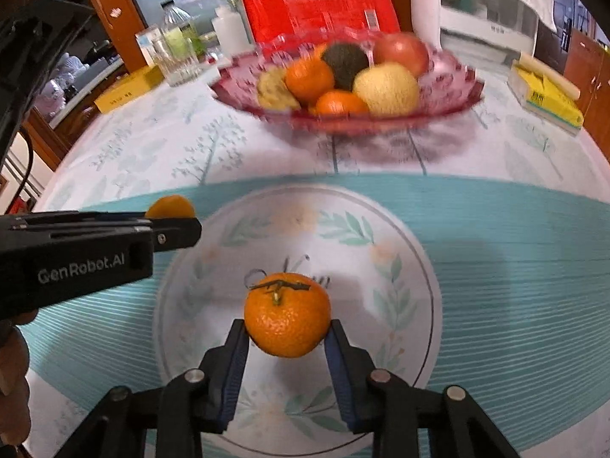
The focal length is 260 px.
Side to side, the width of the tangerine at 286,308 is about 4 cm.
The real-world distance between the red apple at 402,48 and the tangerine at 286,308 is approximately 28 cm.
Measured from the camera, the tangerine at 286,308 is 10 cm away.
